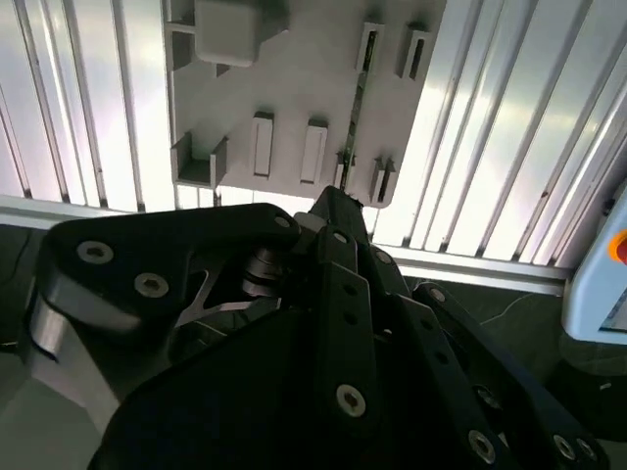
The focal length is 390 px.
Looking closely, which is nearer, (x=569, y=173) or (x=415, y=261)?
(x=569, y=173)

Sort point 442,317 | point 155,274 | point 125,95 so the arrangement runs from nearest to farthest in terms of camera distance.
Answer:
1. point 155,274
2. point 442,317
3. point 125,95

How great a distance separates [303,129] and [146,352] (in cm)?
29.4

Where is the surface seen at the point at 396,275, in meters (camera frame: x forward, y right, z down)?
(0.122, 0.026, 0.013)

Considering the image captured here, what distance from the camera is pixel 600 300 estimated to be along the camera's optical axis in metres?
0.383

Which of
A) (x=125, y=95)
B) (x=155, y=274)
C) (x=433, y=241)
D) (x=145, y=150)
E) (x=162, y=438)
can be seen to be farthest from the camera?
(x=433, y=241)

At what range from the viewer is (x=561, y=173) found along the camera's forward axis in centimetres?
36.1

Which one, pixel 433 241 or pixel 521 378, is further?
pixel 433 241

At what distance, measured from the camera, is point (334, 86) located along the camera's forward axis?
32.2 centimetres

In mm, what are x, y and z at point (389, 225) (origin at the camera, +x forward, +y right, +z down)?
(400, 80, -7)

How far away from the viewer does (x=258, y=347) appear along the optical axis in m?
0.074

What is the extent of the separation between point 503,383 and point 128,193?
0.387m

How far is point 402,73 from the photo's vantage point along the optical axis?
0.986 ft

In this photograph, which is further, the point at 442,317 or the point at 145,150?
the point at 145,150

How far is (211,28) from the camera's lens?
180mm

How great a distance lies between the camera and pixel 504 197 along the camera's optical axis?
377 mm

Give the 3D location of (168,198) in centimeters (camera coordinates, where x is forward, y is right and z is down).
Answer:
(39.4, -14.6, -3.5)

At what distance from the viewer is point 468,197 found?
0.378 m

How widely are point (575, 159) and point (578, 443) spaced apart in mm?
347

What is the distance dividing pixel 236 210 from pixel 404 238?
325 millimetres

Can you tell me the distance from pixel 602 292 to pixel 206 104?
1.369 feet

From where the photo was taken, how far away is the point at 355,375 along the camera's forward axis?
0.069 metres
